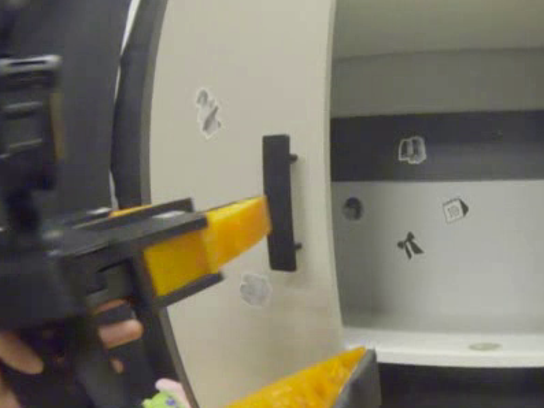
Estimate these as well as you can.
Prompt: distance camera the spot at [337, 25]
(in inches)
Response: 21.3 in

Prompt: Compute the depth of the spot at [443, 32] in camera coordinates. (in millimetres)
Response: 540 mm

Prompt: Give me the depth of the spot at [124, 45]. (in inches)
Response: 48.4 in

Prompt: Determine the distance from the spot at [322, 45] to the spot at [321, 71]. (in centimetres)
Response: 3.2 cm

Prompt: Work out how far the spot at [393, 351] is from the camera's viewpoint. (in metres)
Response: 0.487 m

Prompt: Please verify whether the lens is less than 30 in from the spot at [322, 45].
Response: yes

